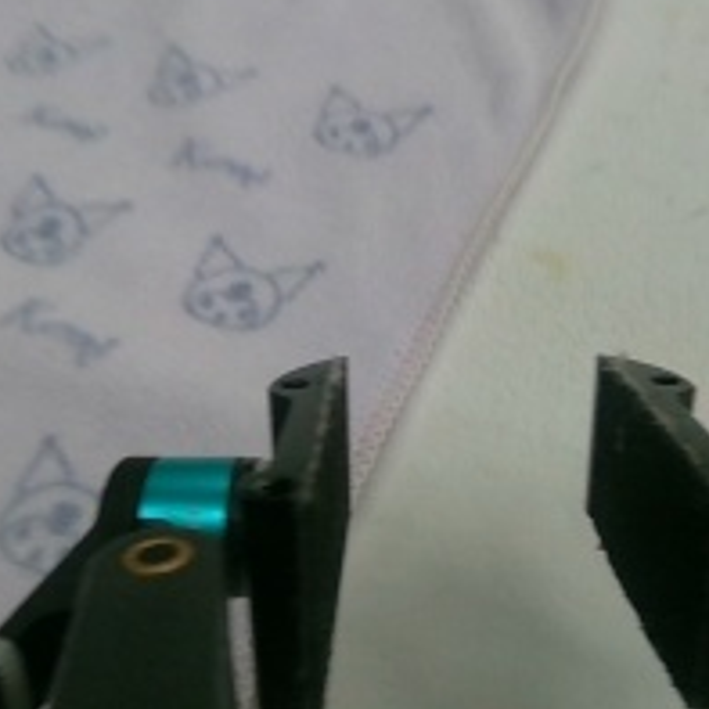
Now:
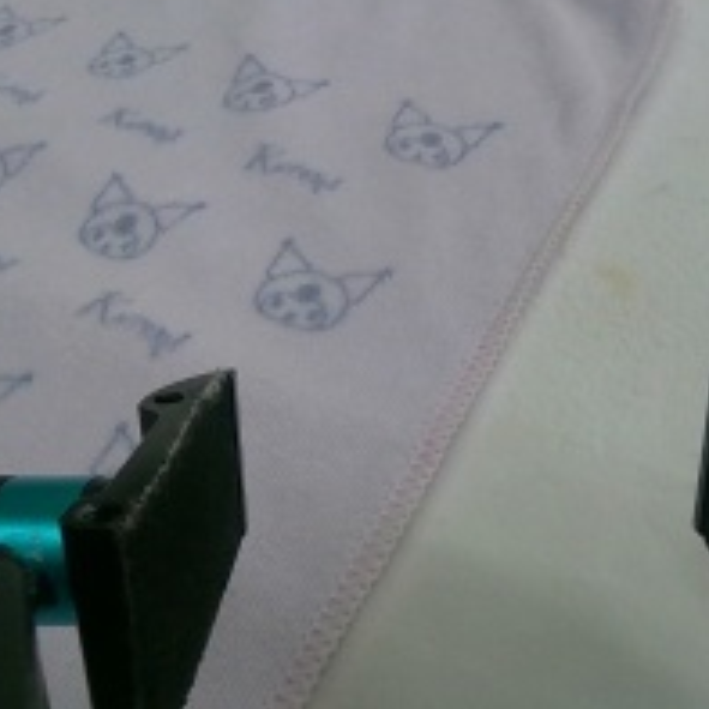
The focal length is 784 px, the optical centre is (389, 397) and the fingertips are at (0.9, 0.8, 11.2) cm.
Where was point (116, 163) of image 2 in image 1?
[38, 164]
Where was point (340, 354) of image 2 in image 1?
[271, 353]
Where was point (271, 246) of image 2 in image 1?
[200, 244]
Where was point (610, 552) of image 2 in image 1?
[549, 543]
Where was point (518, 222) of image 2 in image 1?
[451, 208]
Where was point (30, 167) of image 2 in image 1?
out of view
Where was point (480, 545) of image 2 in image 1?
[419, 543]
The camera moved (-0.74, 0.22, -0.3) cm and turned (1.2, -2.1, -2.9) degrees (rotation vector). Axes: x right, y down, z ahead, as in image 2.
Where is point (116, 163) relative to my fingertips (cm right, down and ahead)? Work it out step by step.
Match in image 1: (38, 164)
Lens distortion: small
With the camera's turn undone = (38, 164) rotated by (-1.2, 2.1, 2.9) degrees = (85, 169)
Shift in x = 85 - 116 = -31 px
Pixels from centre = 85 - 389 = -304 px
Depth = (focal length × move right - pixels from centre × move ahead) / shift = (784 × (-0.74) - (-304) × (-0.3)) / (-31) = (-580.16 - 91.2) / (-31) = -671.36 / (-31) = 21.7 cm
Right of the camera = (x - centre x) × depth / focal length = (116 - 389) × 21.7 / 784 = -7.6 cm
Down from the camera = (y - centre y) × depth / focal length = (163 - 397) × 21.7 / 784 = -6.5 cm
Offset = (right, down, depth) - fingertips = (-7.6, -6.5, 21.7) - (0.9, 0.8, 11.2) = (-8.5, -7.3, 10.5) cm
Is that point where the fingertips would close? no
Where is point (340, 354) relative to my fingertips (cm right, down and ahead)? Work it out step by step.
Match in image 1: (271, 353)
Lens distortion: small
With the camera's turn undone = (271, 353) rotated by (-1.2, 2.1, 2.9) degrees = (302, 364)
Shift in x = 302 - 340 = -38 px
Pixels from centre = 302 - 389 = -87 px
Depth = (focal length × move right - pixels from centre × move ahead) / shift = (784 × (-0.74) - (-87) × (-0.3)) / (-38) = (-580.16 - 26.1) / (-38) = -606.26 / (-38) = 16.0 cm
Right of the camera = (x - centre x) × depth / focal length = (340 - 389) × 16.0 / 784 = -1.0 cm
Down from the camera = (y - centre y) × depth / focal length = (354 - 397) × 16.0 / 784 = -0.9 cm
Offset = (right, down, depth) - fingertips = (-1.0, -0.9, 16.0) - (0.9, 0.8, 11.2) = (-1.9, -1.7, 4.8) cm
Is that point where the fingertips would close? no
